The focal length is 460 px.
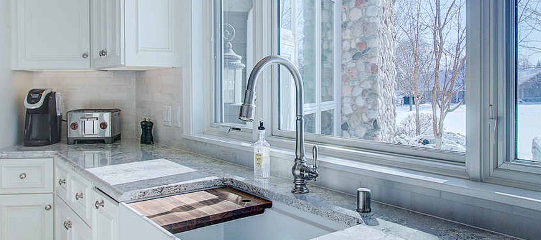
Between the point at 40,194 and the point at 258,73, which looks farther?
the point at 40,194

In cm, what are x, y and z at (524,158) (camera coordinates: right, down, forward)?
(68, 10, 120)

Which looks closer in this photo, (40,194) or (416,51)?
(416,51)

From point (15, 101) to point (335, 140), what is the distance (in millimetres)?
2187

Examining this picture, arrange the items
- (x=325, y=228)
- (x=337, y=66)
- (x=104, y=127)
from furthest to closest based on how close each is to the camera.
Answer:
(x=104, y=127) → (x=337, y=66) → (x=325, y=228)

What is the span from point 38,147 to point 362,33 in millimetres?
2087

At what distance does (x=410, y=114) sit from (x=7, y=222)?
230cm

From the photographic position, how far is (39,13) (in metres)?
2.84

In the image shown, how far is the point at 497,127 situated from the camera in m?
1.23

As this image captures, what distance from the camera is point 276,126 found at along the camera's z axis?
86.1 inches

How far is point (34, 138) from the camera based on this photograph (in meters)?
2.87

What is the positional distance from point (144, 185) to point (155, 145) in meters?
1.18

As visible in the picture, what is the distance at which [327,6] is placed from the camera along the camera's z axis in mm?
2138

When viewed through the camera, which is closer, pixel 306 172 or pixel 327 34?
pixel 306 172

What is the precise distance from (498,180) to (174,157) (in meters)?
1.65

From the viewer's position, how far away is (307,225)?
4.79 ft

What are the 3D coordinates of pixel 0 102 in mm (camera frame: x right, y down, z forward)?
(-1554, -104, 2782)

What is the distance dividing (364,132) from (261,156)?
0.42m

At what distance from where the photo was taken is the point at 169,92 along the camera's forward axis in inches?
114

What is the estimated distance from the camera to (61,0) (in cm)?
285

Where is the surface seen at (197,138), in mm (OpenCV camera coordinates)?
(-389, 100, 2540)

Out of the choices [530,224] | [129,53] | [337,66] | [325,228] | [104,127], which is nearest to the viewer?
[530,224]

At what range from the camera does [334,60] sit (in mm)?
2036
